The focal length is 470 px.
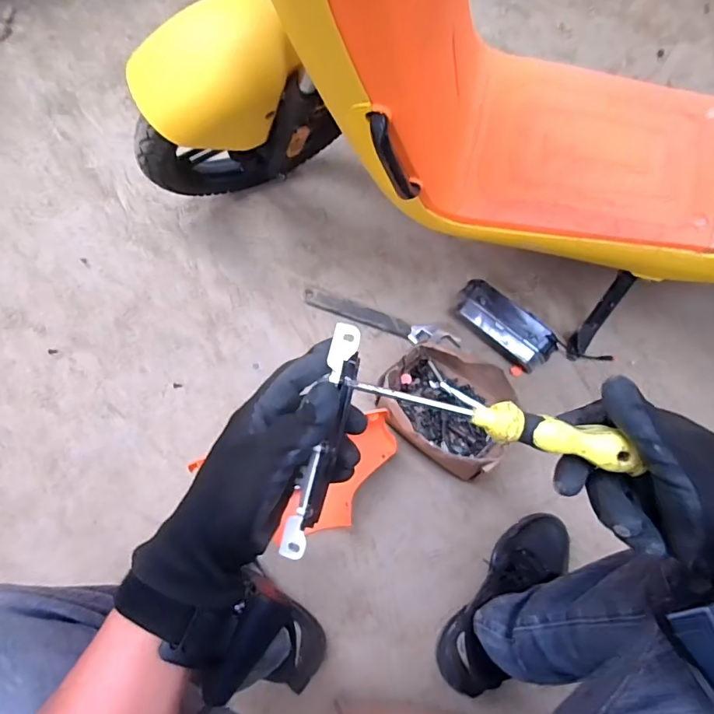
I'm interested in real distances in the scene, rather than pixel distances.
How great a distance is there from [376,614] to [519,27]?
1.293 metres

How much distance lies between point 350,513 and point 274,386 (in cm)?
44.8

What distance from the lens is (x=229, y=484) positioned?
0.273 metres

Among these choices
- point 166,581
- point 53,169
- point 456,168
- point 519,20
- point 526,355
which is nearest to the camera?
point 166,581

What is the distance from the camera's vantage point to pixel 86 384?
2.642 ft

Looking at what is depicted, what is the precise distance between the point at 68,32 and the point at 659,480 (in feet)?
4.452

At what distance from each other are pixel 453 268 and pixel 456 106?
34.2 cm

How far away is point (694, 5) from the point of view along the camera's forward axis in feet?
3.881

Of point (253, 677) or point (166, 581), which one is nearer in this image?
point (166, 581)

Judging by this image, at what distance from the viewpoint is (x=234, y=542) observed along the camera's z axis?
280 mm

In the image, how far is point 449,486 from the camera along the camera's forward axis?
2.484 ft

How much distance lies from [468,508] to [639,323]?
1.545 feet

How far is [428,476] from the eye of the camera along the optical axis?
757 mm

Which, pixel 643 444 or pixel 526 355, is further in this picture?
pixel 526 355

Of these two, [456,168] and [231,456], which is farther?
[456,168]

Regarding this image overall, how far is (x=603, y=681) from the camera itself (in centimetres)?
38.7

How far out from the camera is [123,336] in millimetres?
839

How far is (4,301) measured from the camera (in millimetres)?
849

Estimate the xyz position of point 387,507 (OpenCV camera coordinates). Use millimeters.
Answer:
(48, 237, 745)

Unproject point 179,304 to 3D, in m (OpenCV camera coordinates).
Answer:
(-0.326, -0.096, 0.868)

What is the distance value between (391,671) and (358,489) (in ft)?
0.835

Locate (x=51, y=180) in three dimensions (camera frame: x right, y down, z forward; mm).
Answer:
(-597, -345, 926)

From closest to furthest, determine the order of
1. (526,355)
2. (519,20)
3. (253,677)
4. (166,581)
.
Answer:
(166,581)
(253,677)
(526,355)
(519,20)
